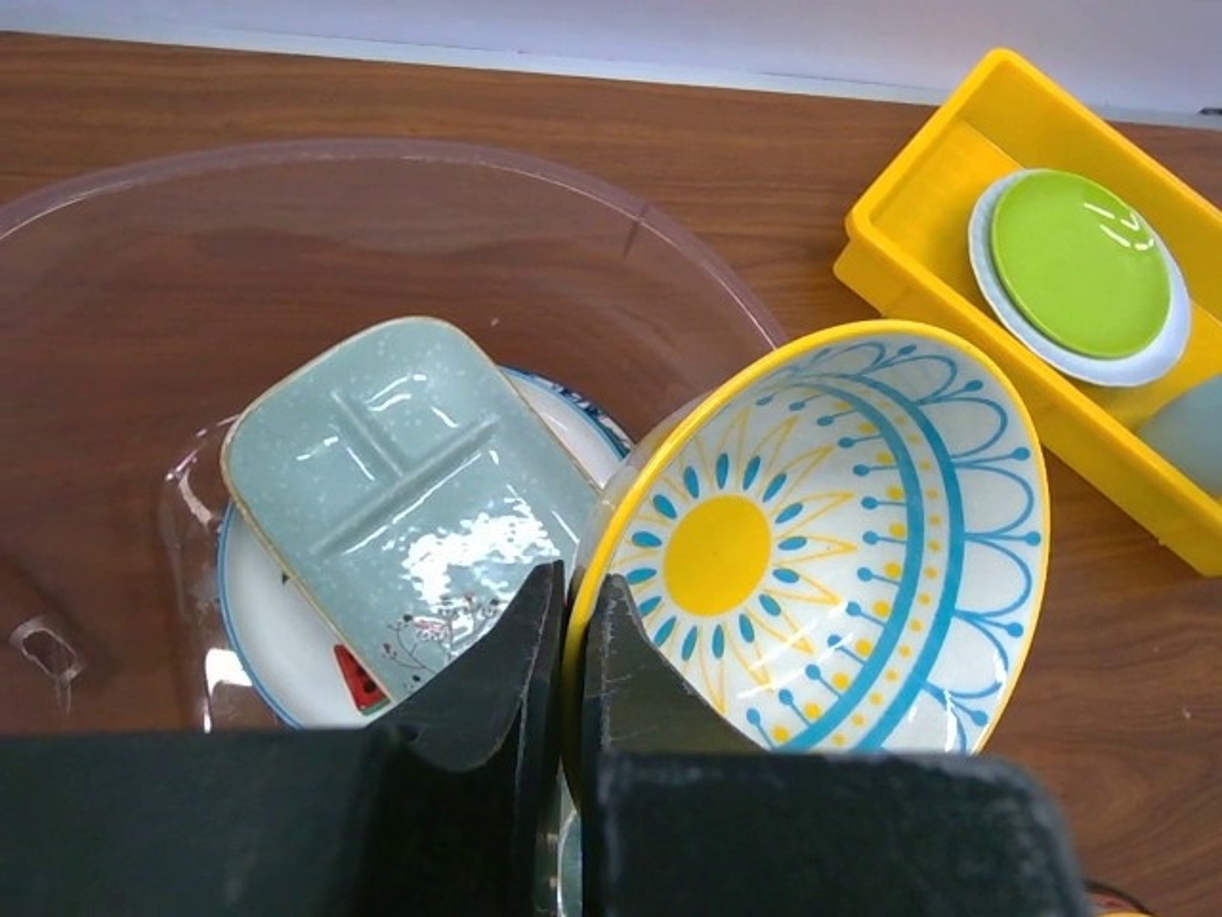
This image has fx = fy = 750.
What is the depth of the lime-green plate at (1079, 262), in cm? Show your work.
Real size ≈ 14.9 cm
Opposite edges: (1008, 191), (1153, 337)
Apparent size = √((1153 − 1008)² + (337 − 191)²) = 206 px
Depth = focal length × real size / apparent size = 750 × 14.9 / 206 = 54.2 cm
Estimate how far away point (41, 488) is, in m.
0.382
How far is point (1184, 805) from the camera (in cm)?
46.1
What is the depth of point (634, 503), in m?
0.117
